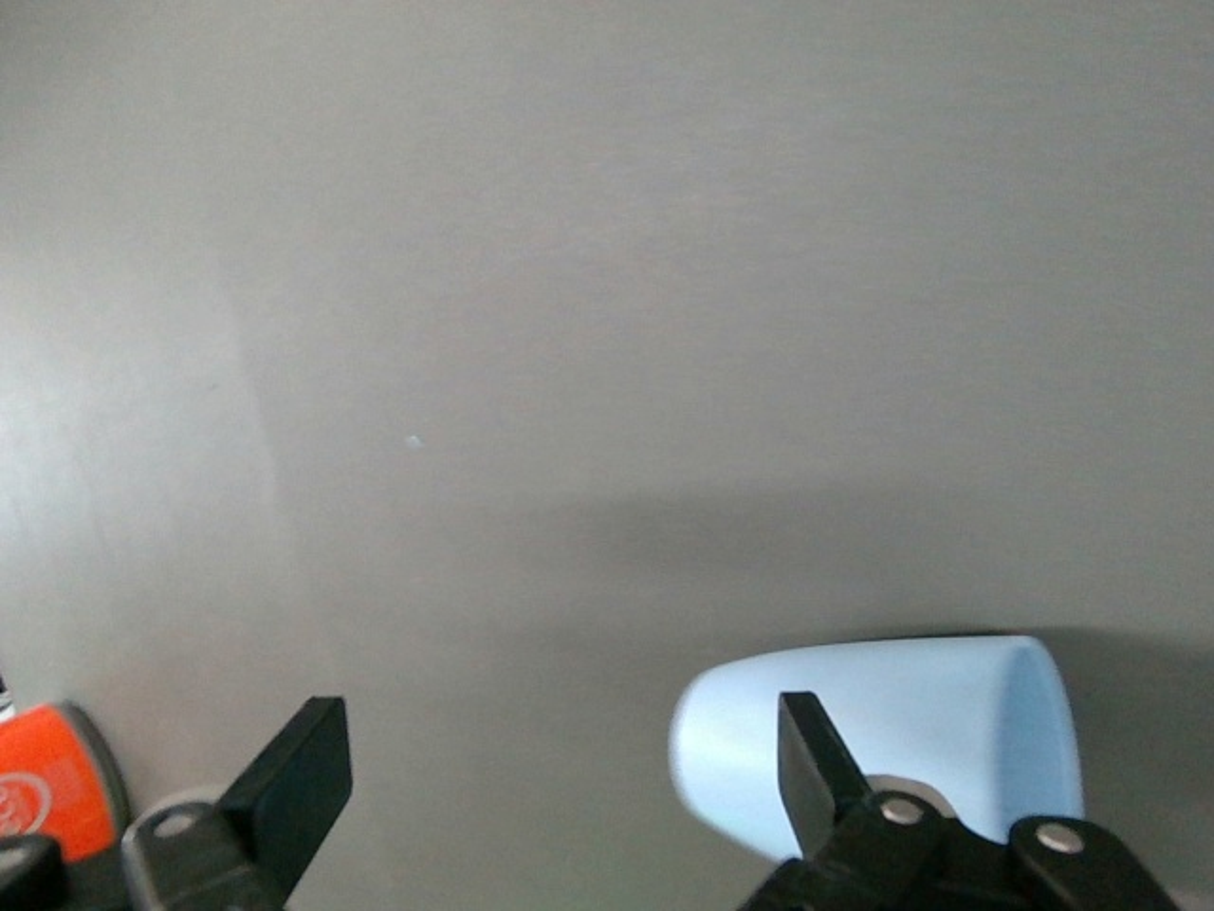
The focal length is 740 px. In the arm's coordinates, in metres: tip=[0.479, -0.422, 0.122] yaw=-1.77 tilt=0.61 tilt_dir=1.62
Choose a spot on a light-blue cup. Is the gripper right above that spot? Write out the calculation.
Light-blue cup: pixel (962, 716)
Spot straight below the gripper: (784, 562)
Gap right in the image ≈ 0.070 m
Gap up in the image ≈ -0.009 m
Image right, in the arm's axes = (cos(yaw), sin(yaw)) = (cos(-1.77), sin(-1.77)) = (-0.198, -0.980)
Image up, in the arm's axes = (-sin(yaw), cos(yaw)) = (0.980, -0.198)
Move = gap right × image right + gap up × image up = 0.070 × (-0.198, -0.980) + (-0.009) × (0.980, -0.198) = (-0.023, -0.067) m
New position = tip + move = (0.479, -0.422) + (-0.023, -0.067) = (0.456, -0.489) m
Distance to move = √((-0.023)² + (-0.067)²) = 0.071 m
Lined up (within 0.02 m)? 0.071 ≥ 0.02, so no
